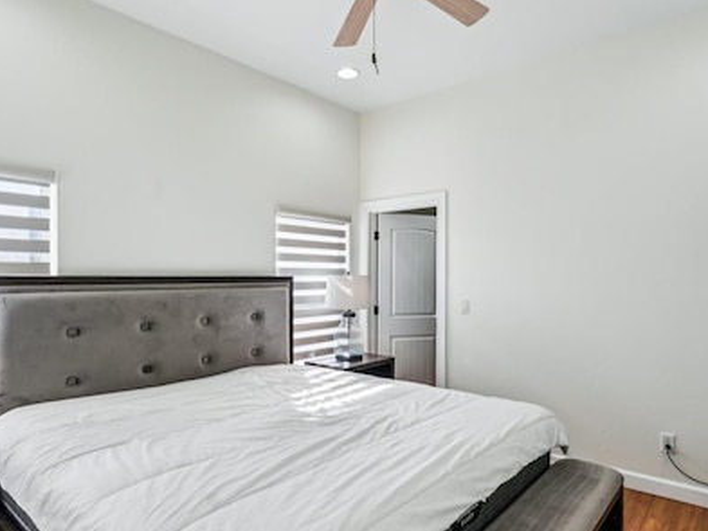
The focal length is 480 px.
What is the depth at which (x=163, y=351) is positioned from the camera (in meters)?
2.91

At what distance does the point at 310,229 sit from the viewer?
4.21 meters

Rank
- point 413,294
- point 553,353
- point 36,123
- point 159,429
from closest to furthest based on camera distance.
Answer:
point 159,429 < point 36,123 < point 553,353 < point 413,294

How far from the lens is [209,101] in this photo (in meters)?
3.43

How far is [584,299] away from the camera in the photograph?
127 inches

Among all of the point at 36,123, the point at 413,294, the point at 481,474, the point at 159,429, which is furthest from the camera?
the point at 413,294

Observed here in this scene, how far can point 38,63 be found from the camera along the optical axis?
2648 millimetres

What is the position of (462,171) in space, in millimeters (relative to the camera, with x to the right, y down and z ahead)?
(892, -763, 3903)

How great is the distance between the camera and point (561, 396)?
331cm

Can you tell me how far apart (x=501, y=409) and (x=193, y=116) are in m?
2.71

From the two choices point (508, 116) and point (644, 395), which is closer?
point (644, 395)

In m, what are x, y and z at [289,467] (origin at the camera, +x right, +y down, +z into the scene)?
(-0.21, 0.66, 1.55)

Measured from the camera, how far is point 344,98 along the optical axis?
4.29 m

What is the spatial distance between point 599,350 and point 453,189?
1.66m

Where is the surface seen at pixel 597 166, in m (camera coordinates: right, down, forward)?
(1.64, -0.66, 3.19)

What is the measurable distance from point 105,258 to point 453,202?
258cm

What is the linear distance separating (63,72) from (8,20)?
0.31 metres

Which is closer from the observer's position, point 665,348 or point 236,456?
point 236,456

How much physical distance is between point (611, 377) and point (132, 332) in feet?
9.93

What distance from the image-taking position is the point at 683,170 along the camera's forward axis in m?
2.85

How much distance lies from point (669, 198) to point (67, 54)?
11.9ft

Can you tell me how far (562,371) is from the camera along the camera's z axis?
130 inches

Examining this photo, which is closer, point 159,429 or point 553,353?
point 159,429
